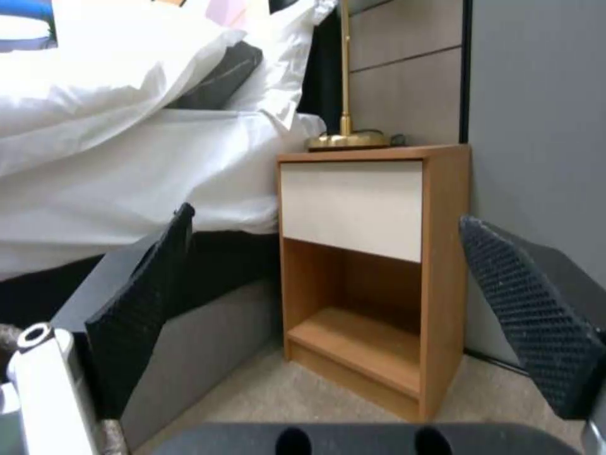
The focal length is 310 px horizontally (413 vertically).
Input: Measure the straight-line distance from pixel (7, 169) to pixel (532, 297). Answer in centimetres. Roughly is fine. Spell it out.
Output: sixty-one centimetres
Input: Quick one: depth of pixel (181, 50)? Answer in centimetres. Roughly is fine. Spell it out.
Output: sixty-five centimetres
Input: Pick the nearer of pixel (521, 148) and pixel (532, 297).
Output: pixel (532, 297)
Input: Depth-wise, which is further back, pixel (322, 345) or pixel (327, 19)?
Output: pixel (327, 19)
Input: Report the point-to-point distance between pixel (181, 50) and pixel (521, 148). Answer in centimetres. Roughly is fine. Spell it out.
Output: seventy-nine centimetres
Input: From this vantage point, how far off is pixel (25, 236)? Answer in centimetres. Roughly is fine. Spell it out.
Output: forty-seven centimetres
